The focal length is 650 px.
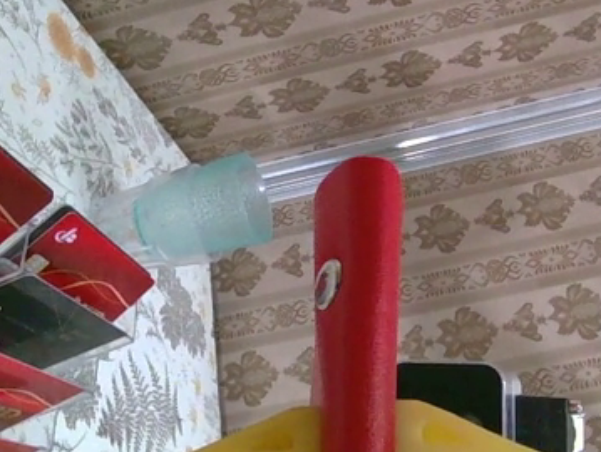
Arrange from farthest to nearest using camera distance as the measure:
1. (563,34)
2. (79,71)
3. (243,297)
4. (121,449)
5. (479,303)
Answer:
(243,297) → (479,303) → (563,34) → (79,71) → (121,449)

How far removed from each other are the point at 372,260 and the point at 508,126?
2.688ft

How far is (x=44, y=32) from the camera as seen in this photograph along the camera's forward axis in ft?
1.744

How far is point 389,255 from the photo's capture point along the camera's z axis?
0.080m

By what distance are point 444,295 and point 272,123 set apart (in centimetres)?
30.0

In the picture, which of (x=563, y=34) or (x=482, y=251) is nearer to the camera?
(x=563, y=34)

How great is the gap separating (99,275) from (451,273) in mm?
556

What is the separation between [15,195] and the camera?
0.262 metres

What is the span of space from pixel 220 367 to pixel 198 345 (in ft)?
0.361

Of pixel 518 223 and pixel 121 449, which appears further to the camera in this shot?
pixel 518 223

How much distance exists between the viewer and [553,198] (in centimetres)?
81.1

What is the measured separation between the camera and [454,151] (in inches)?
33.74

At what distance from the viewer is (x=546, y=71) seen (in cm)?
77.8

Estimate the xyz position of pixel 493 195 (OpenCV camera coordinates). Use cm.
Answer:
(25.0, -4.0, 83.1)

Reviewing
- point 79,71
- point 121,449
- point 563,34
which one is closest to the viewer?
point 121,449

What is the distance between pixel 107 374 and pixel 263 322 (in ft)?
1.098

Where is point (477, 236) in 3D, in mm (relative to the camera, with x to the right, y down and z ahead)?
(225, 14, 814)

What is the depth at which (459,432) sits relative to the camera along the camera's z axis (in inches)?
3.15

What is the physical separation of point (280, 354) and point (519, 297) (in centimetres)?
30.0

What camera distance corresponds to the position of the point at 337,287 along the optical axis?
0.081 m

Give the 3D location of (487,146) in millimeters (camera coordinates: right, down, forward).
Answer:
(251, -106, 853)

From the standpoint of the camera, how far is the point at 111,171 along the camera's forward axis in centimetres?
60.2

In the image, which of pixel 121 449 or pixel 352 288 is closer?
pixel 352 288
